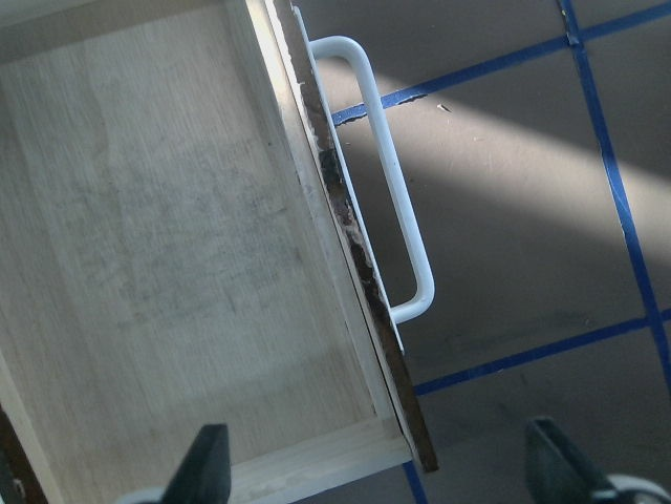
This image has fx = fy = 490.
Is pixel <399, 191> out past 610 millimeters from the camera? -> No.
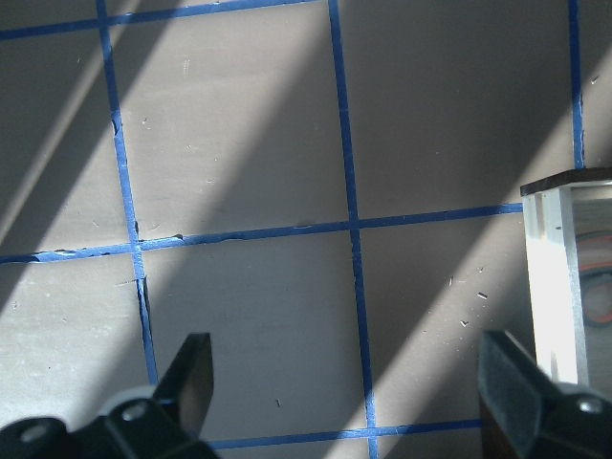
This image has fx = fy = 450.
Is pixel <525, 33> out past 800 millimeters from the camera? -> No.
